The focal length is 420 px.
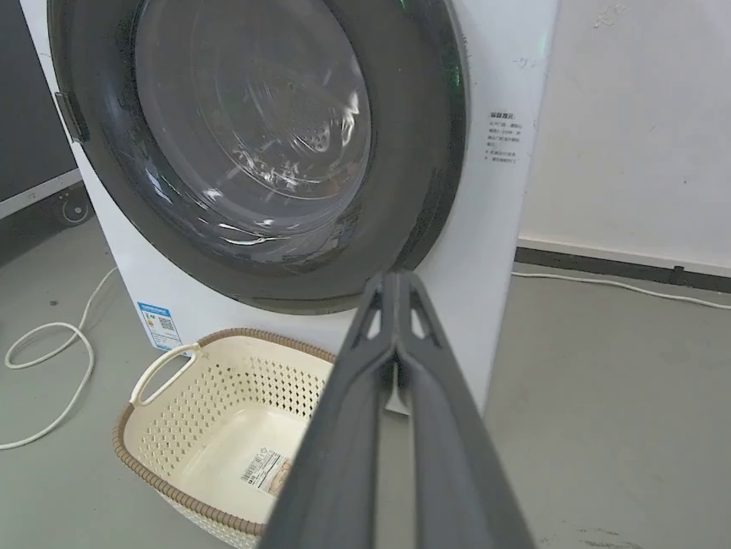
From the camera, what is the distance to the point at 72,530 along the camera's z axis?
1.853 ft

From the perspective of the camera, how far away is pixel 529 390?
0.723m

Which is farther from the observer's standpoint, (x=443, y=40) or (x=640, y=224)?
(x=640, y=224)

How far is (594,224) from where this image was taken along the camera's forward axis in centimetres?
91.9

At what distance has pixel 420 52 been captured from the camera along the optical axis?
33.0 centimetres

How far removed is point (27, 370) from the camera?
2.677 feet

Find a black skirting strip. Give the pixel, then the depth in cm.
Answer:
(607, 266), 95.5 cm

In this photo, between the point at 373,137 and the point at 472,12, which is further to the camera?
the point at 373,137

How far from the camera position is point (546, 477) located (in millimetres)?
594

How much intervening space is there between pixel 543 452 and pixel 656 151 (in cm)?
63.4

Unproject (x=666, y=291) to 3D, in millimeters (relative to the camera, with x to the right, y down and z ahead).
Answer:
(689, 39, 907)

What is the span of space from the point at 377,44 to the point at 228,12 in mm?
194

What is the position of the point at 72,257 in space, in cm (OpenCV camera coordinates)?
(-81.0, -4.6, 116.6)

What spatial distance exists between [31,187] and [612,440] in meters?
1.467

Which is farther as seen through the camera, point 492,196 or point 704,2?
point 704,2

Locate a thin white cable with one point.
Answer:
(649, 294)

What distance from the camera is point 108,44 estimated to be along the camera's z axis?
1.521 feet

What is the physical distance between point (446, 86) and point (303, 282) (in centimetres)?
28.4

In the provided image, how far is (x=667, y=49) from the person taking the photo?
0.700 metres
